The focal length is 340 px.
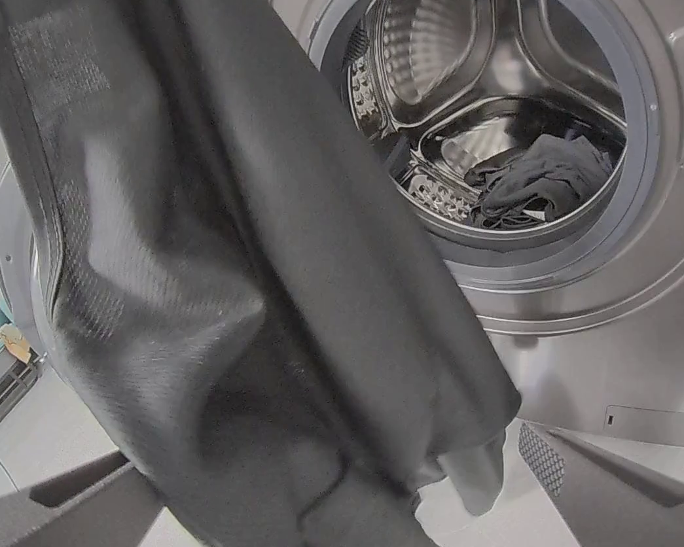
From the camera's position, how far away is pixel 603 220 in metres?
0.227

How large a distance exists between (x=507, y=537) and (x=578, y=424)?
7.33 inches

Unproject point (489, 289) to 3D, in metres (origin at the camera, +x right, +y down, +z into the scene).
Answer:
(0.160, 0.018, 0.353)

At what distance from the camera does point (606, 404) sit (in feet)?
1.125

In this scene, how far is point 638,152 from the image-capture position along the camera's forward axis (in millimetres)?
177

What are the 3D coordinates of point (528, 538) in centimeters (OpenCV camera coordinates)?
(24.5, 35.9, 34.9)

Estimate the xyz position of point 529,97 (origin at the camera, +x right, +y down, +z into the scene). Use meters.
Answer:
(0.280, -0.261, 0.427)

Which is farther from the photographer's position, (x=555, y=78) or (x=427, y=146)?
(x=427, y=146)

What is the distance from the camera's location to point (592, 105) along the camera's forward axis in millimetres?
378

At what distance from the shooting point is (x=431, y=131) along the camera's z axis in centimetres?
56.6

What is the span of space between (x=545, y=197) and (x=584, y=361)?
0.621 ft

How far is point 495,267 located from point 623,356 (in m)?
0.170

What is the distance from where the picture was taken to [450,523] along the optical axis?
0.420 meters

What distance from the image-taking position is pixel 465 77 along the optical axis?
18.33 inches

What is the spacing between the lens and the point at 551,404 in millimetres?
409

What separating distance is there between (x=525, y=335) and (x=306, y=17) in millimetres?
402

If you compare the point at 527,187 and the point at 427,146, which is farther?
the point at 427,146

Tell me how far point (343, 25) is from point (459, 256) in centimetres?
26.6

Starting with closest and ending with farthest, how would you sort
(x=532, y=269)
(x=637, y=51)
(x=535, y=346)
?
1. (x=637, y=51)
2. (x=532, y=269)
3. (x=535, y=346)

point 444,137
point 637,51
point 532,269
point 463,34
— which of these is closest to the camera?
point 637,51

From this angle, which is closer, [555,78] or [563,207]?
[563,207]

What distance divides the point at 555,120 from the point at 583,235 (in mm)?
290

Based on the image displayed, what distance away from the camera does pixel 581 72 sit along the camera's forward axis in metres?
0.362
